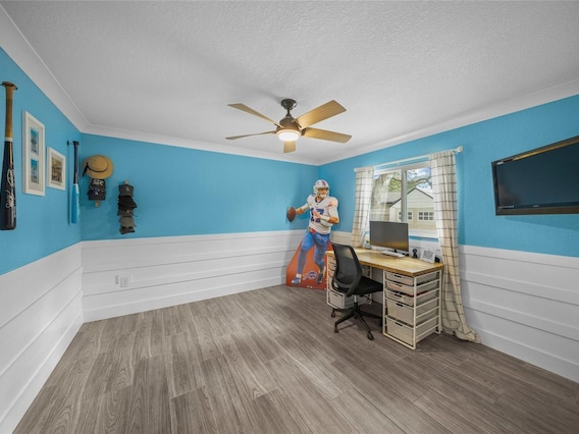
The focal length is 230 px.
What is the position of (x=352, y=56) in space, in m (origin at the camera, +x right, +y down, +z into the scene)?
(0.42, -1.06, 1.50)

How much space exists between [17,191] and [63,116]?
117cm

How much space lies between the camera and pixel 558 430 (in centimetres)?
133

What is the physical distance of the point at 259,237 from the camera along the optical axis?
4.05 m

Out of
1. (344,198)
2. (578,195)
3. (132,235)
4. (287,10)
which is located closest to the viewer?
(287,10)

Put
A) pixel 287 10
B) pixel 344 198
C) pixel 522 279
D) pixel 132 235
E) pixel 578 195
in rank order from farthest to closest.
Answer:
pixel 344 198
pixel 132 235
pixel 522 279
pixel 578 195
pixel 287 10

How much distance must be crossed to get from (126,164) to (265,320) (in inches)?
105

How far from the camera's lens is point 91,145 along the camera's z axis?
2928 millimetres

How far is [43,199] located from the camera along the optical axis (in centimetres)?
192

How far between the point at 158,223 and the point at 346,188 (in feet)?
9.80

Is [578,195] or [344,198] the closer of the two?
[578,195]

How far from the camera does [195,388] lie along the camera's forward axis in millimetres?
1777

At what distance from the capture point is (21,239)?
1605 millimetres

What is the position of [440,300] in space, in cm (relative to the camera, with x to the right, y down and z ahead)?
(166, 91, 243)

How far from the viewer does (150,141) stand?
3211mm

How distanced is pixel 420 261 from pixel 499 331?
91cm

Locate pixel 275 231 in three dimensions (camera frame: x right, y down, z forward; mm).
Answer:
(-231, 270, 4219)

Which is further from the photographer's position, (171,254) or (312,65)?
(171,254)

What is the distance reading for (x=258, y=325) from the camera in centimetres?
271

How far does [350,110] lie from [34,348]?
3.19 m

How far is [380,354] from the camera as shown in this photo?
212 centimetres

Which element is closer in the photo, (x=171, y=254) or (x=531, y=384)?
(x=531, y=384)

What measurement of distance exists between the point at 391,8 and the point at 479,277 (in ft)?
8.08
